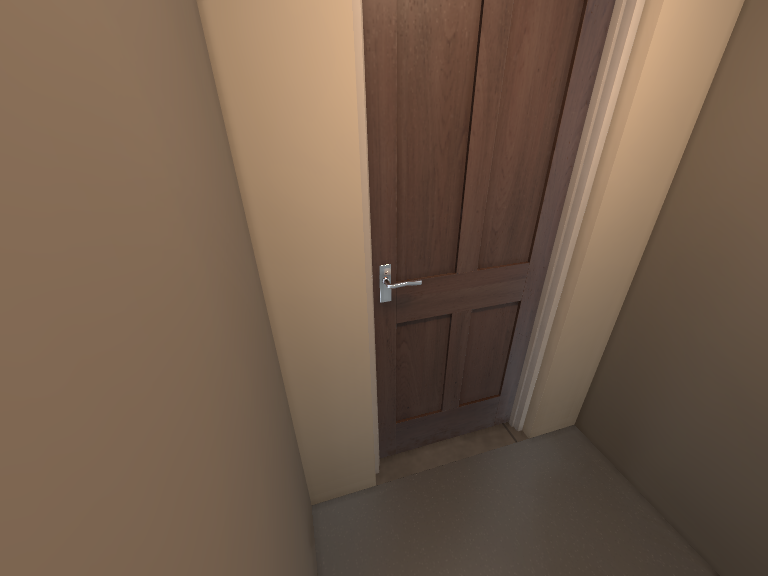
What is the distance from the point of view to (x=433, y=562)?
4.078 ft

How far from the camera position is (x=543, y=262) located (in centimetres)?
131.4

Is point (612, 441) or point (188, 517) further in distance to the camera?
point (612, 441)

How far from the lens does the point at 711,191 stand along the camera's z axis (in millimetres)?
1047

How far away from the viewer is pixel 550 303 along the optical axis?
1.364 meters

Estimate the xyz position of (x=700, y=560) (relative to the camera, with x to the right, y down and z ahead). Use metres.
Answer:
(1.228, 1.058, 1.235)

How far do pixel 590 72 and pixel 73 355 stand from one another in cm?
136.7

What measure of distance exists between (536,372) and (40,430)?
1700 millimetres

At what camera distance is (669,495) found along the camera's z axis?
1328mm

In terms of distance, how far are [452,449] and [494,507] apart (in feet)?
1.016

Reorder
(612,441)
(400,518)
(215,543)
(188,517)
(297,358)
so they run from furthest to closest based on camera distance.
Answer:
1. (612,441)
2. (400,518)
3. (297,358)
4. (215,543)
5. (188,517)

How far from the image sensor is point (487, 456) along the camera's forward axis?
162.2 cm

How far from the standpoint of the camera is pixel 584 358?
4.951 ft

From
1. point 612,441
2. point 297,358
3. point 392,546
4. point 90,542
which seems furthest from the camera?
point 612,441

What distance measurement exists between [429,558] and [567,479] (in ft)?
2.484

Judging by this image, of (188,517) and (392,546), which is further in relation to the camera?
(392,546)

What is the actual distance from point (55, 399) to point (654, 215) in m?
1.615

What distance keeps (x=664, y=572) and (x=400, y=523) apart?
100.6 centimetres

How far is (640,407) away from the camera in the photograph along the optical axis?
1.392 metres

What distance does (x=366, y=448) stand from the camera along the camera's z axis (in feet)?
4.451

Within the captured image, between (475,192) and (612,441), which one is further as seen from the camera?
(612,441)

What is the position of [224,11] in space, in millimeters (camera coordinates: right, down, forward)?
(-310, -538, 619)

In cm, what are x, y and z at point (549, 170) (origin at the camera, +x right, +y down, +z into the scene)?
(58.6, -41.6, 112.6)
